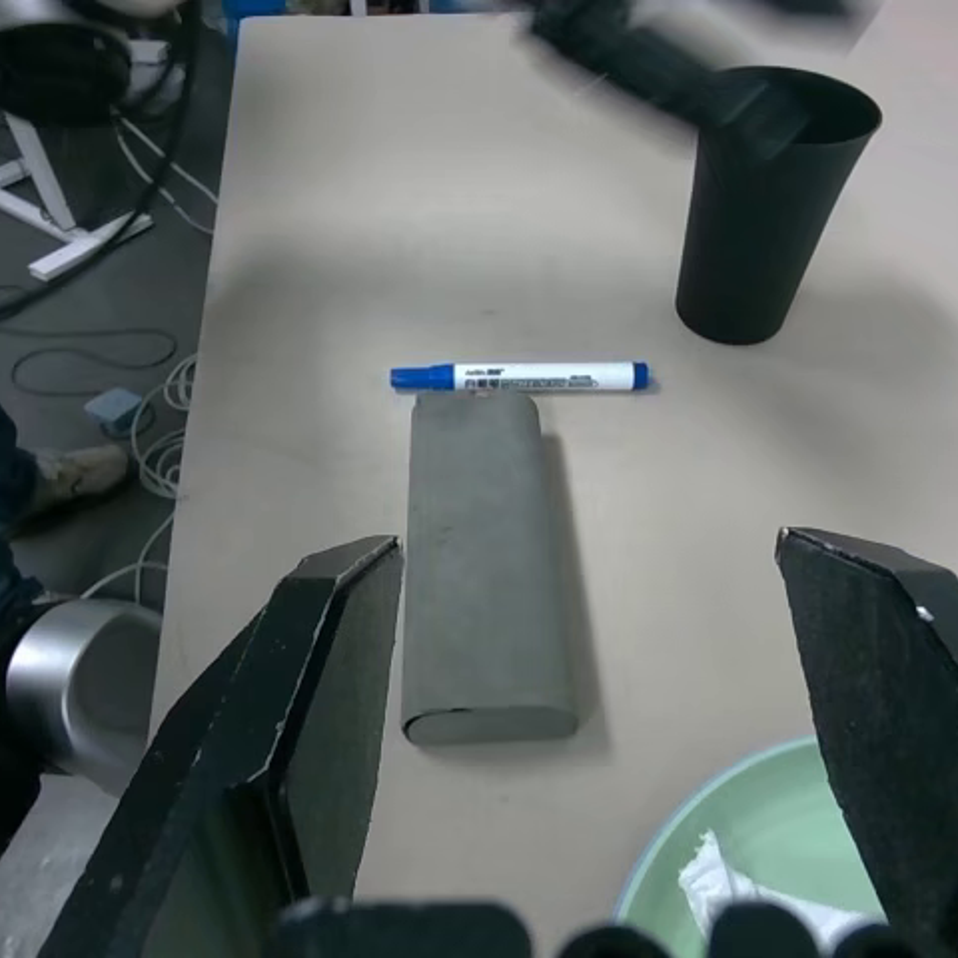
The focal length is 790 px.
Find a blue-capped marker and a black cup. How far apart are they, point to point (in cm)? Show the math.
Blue-capped marker: at (533, 378), depth ≈ 37.7 cm
Black cup: at (763, 204), depth ≈ 34.7 cm
Offset in the image plane ≈ 12.4 cm
Depth offset = 37.7 - 34.7 = 3.0 cm
Distance = √(offset in the image plane² + depth offset²) = √(12.4² + 3.0²) = 12.8 cm
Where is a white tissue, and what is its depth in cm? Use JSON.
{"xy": [711, 883], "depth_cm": 23.0}
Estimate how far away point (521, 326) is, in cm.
41.3
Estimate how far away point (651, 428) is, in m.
0.368
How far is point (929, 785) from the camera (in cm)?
6.8
